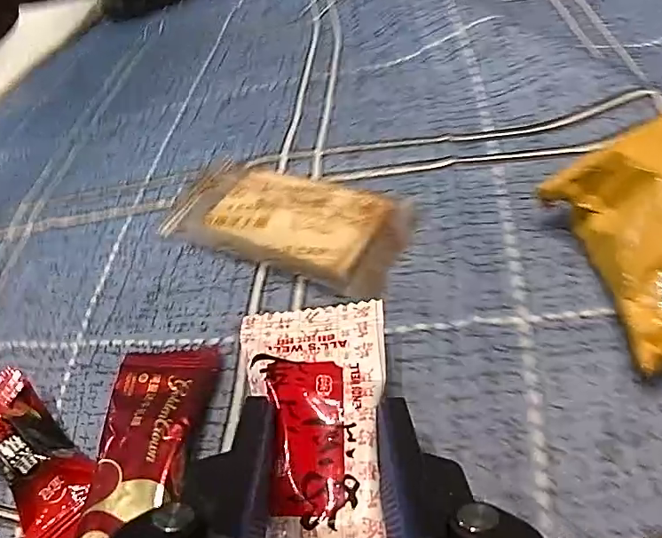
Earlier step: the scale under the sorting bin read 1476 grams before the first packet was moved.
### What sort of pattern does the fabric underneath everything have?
Pale crossing lines, like a loose plaid

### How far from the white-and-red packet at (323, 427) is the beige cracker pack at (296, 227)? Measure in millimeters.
80

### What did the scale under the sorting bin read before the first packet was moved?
It read 1476 grams.

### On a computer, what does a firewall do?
Filters network traffic to block unwanted connections

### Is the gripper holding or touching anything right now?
A small packaged item in a wrapper is between the gripper's jaws, though whether they're actually gripping it is hard to tell.

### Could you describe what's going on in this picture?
A dark gripper reaches over a blue cloth with several wrapped, snack-like packages lying on it. Some wrappers are in shades of red, one is clear with something beige inside, and a yellow one sits at the right edge. The picture is a little blurry in places.

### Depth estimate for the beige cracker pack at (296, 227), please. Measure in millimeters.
180

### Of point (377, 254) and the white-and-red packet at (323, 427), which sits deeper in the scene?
point (377, 254)

